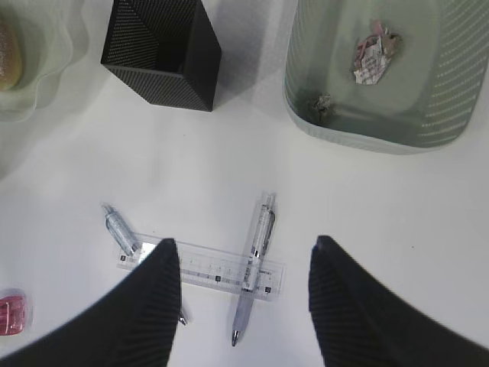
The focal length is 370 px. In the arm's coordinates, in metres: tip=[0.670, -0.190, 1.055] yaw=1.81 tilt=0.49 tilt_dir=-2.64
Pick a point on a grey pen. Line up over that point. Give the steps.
Grey pen: pixel (265, 223)
Going straight down, the gripper lands at: (274, 204)
Error right in the image: about -0.009 m
Error up in the image: about -0.018 m
Image right, in the arm's axes = (cos(yaw), sin(yaw)) = (cos(1.81), sin(1.81)) = (-0.237, 0.972)
Image up, in the arm's axes = (-sin(yaw), cos(yaw)) = (-0.972, -0.237)
Move = error right * image right + error up * image up = -0.009 * (-0.237, 0.972) + (-0.018) * (-0.972, -0.237) = (0.020, -0.004) m
Target = tip + move = (0.670, -0.190) + (0.020, -0.004) = (0.690, -0.194) m
Distance to move = sqrt(0.020^2 + (-0.004)^2) = 0.02040 m
Lined up already (within 0.02 m)? 0.02040 >= 0.02, so no
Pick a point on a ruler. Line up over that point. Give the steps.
Ruler: pixel (209, 267)
Going straight down, the gripper lands at: (274, 204)
Error right in the image: about -0.066 m
Error up in the image: about -0.062 m
Image right, in the arm's axes = (cos(yaw), sin(yaw)) = (cos(1.81), sin(1.81)) = (-0.237, 0.972)
Image up, in the arm's axes = (-sin(yaw), cos(yaw)) = (-0.972, -0.237)
Move = error right * image right + error up * image up = -0.066 * (-0.237, 0.972) + (-0.062) * (-0.972, -0.237) = (0.076, -0.049) m
Target = tip + move = (0.670, -0.190) + (0.076, -0.049) = (0.746, -0.239) m
Distance to move = sqrt(0.076^2 + (-0.049)^2) = 0.090 m
Lined up already (within 0.02 m)? 0.090 >= 0.02, so no
